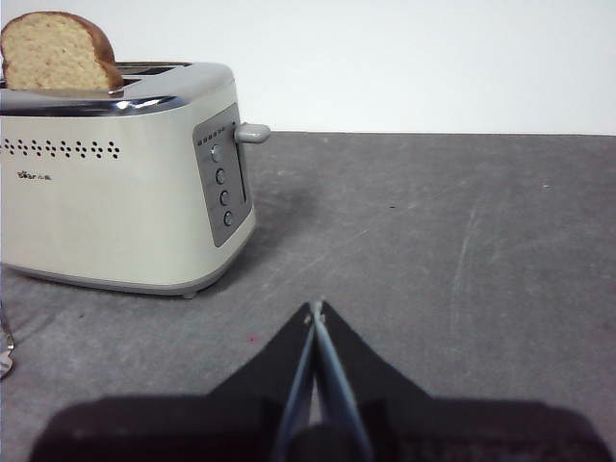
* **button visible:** true
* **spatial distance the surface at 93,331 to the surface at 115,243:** 0.077 metres
